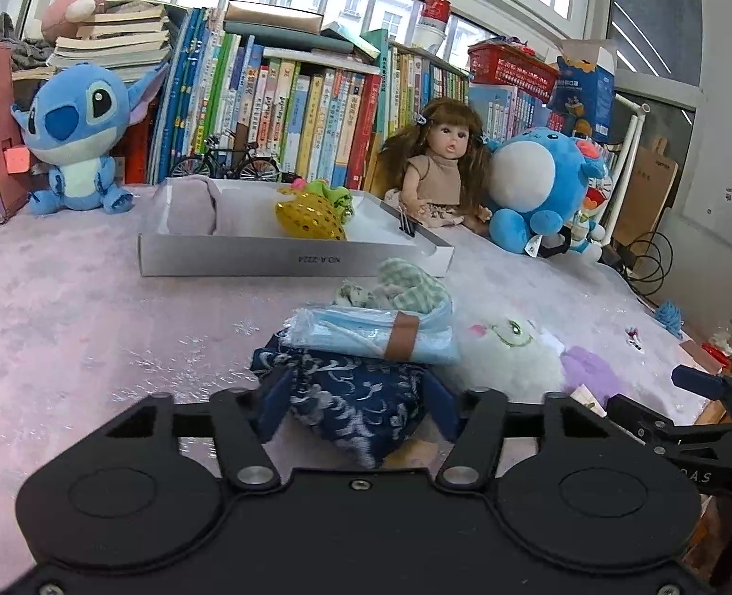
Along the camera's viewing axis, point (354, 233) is 43.4 cm out.
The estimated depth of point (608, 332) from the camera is 35.6 cm.
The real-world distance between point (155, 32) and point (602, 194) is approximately 85.8 cm.
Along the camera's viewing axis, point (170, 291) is 23.4 cm out.
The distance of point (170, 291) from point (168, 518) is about 22.7 cm.
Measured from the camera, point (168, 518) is 4.2 cm away.
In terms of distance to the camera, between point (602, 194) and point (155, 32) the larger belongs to point (602, 194).
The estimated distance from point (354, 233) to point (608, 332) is 34.6 cm.
